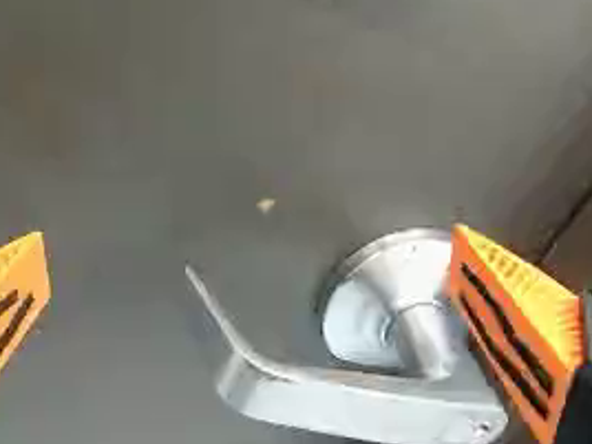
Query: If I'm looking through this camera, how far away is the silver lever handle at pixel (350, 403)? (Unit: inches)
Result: I'd say 8.5 inches.
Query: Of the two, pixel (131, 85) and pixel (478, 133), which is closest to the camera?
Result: Pixel (131, 85), it seems.
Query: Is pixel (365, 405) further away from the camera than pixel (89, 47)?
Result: yes
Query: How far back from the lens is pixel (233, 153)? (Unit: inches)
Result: I'd estimate 8.6 inches.
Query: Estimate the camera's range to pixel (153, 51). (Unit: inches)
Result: 7.3 inches from the camera.
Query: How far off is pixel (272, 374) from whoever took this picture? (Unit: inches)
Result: 8.0 inches from the camera.
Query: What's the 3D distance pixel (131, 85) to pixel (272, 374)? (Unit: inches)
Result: approx 4.7 inches
